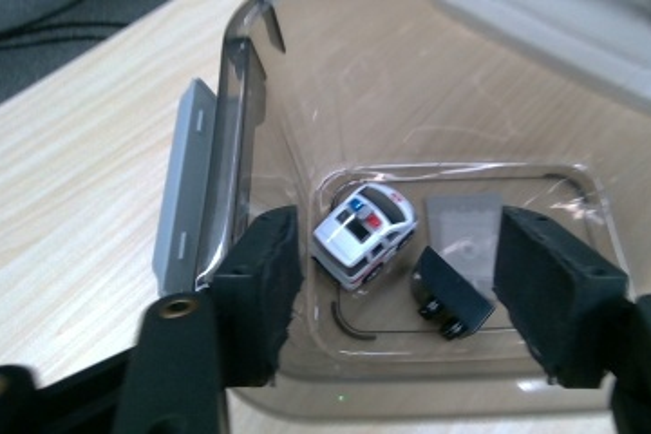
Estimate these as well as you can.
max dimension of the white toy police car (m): 0.064
